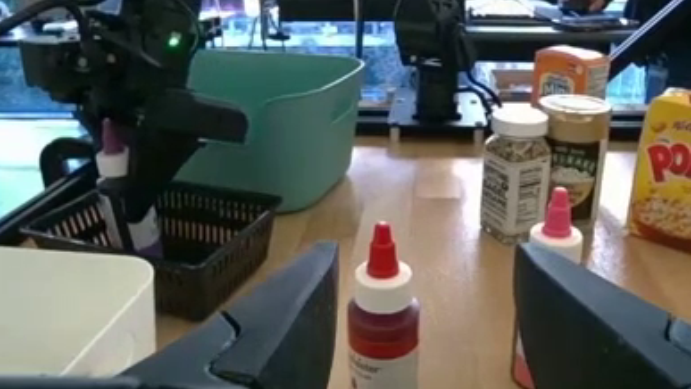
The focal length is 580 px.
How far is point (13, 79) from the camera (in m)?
3.698
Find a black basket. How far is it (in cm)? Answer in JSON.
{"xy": [216, 222], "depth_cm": 47.5}
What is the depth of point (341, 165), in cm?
59.7
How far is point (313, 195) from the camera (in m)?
0.556
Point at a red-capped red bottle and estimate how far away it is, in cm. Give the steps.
Position in the image: (384, 311)
Endpoints: (349, 336), (416, 336)
Apparent size = 416 - 349 = 67 px
Real size ≈ 3.2 cm
Distance from the camera = focal length × real size / apparent size = 580 × 3.2 / 67 = 27.7 cm
